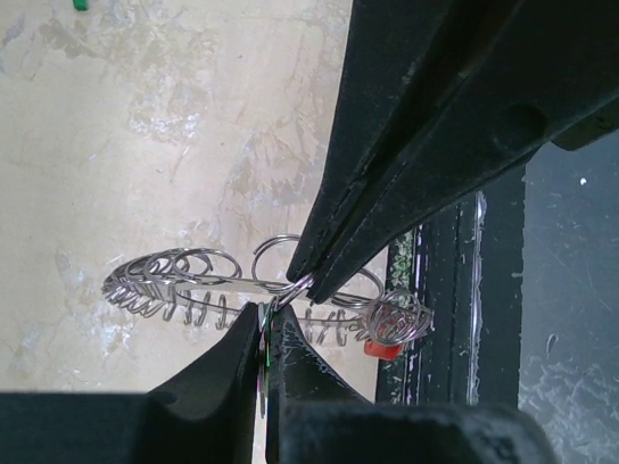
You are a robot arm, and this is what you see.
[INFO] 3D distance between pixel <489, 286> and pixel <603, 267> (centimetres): 12.8
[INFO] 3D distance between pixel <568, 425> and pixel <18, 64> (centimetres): 69.6
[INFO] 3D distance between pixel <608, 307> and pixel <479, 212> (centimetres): 16.6
